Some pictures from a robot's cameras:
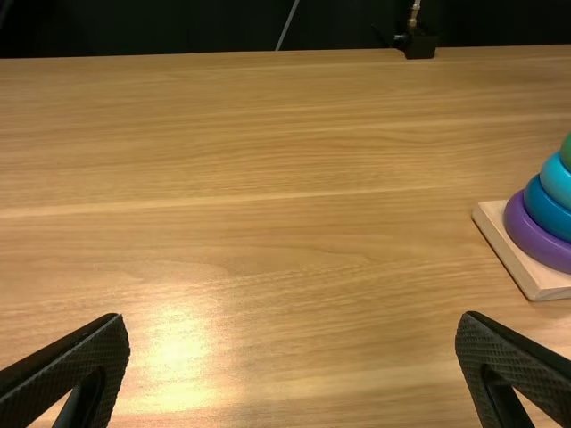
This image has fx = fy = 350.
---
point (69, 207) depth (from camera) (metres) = 0.299
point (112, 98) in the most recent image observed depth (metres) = 0.441
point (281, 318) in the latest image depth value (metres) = 0.227
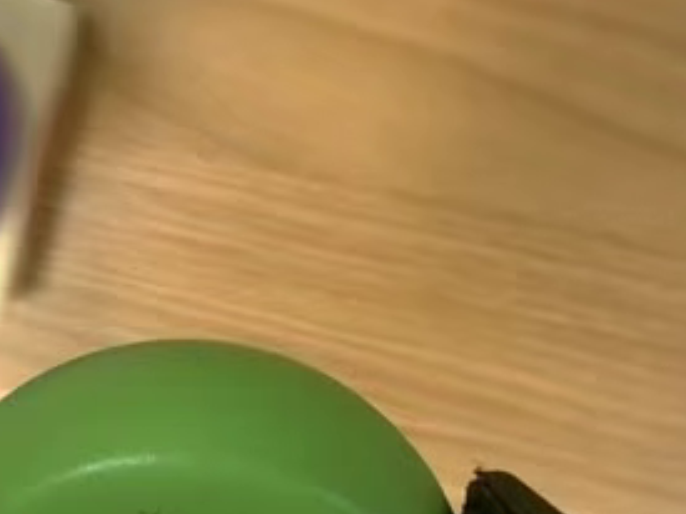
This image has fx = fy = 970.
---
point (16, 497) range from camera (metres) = 0.077
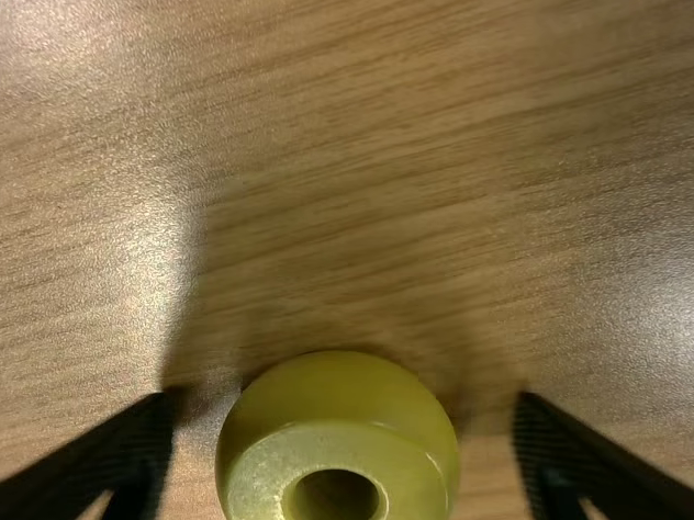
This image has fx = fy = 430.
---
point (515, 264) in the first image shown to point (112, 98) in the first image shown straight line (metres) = 0.469
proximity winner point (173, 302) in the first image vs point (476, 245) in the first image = point (173, 302) in the first image
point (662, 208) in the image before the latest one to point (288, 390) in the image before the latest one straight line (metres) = 0.201
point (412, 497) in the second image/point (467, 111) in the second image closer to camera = point (412, 497) in the second image
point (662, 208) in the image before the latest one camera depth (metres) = 0.267
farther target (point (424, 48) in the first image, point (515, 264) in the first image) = point (424, 48) in the first image
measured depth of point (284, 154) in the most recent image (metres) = 0.074
